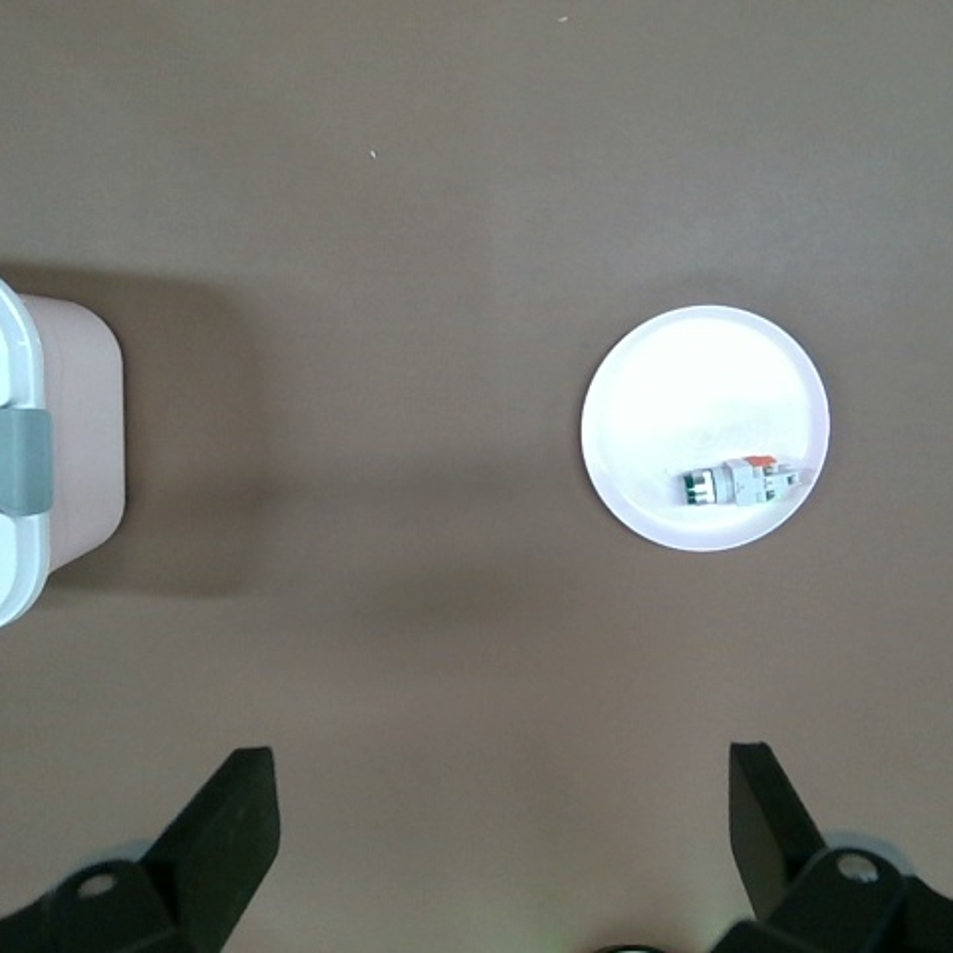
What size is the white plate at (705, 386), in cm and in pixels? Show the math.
Physical size ≈ 18.6 cm
Opposite edges: (582, 428), (828, 428)
Size in pixels = 828 - 582 = 246 px
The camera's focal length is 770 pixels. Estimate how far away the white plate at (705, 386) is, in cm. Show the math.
Distance from the camera = focal length × physical size / size in pixels = 770 × 18.6 / 246 = 58.2 cm
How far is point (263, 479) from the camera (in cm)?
61.2
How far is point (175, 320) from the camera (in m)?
0.592
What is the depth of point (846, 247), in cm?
56.4
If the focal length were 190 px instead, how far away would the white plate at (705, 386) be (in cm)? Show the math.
Distance from the camera = focal length × physical size / size in pixels = 190 × 18.6 / 246 = 14.4 cm
